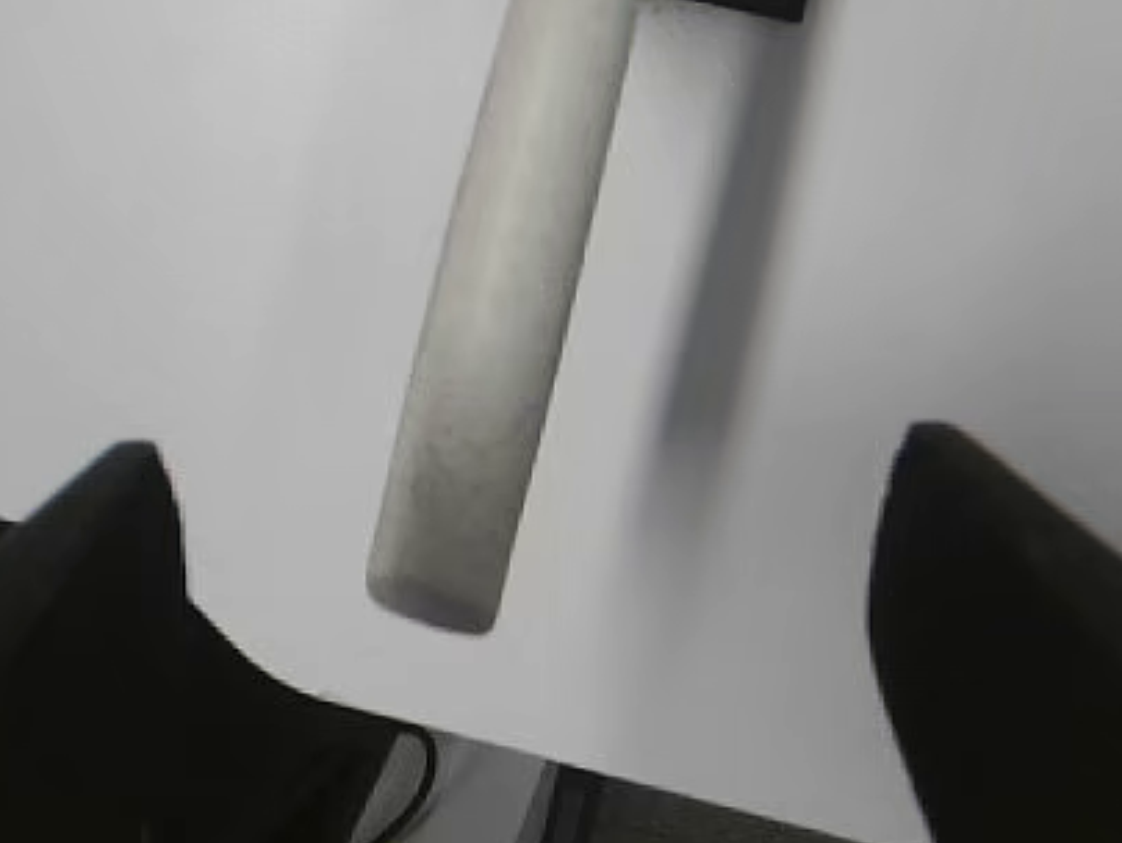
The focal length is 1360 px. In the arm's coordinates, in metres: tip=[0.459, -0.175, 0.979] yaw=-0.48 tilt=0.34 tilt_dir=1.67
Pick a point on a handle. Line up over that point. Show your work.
Handle: at (524, 203)
Going straight down, the gripper lands at: (676, 240)
Gap right in the image: about -0.010 m
Gap up in the image: about 0.024 m
Image right, in the arm's axes = (cos(yaw), sin(yaw)) = (cos(-0.48), sin(-0.48)) = (0.887, -0.462)
Image up, in the arm's axes = (-sin(yaw), cos(yaw)) = (0.462, 0.887)
Move = gap right * image right + gap up * image up = -0.010 * (0.887, -0.462) + 0.024 * (0.462, 0.887) = (0.002, 0.026) m
Goal = tip + move = (0.459, -0.175) + (0.002, 0.026) = (0.461, -0.149) m
Distance to move = sqrt(0.002^2 + 0.026^2) = 0.026 m
Lined up already (within 0.02 m)? 0.026 >= 0.02, so no
